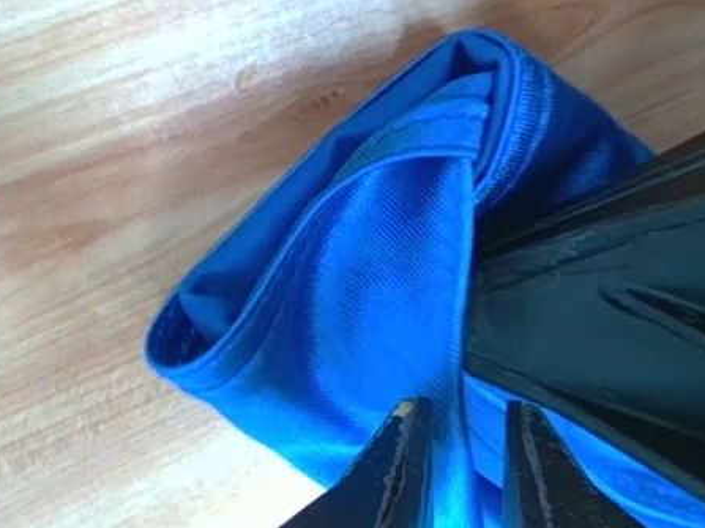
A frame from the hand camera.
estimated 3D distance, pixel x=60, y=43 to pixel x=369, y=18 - 1.8 inches
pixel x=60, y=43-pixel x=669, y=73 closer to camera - pixel x=60, y=43
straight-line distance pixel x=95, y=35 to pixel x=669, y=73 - 4.0 inches
